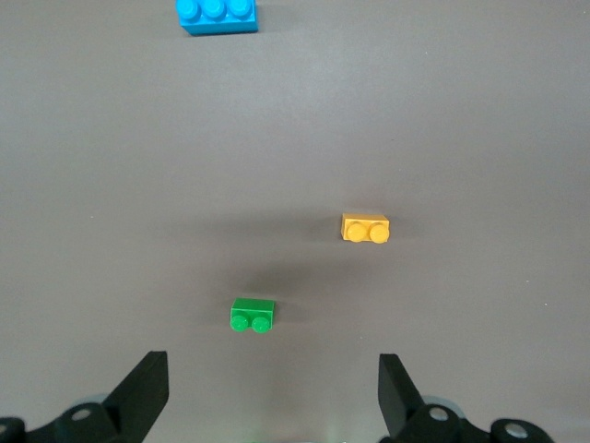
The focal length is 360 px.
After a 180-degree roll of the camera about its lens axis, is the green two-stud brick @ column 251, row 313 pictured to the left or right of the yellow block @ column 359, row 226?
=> right
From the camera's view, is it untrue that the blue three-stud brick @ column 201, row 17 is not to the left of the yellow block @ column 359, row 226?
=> yes
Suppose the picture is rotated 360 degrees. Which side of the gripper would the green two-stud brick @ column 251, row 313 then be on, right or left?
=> left
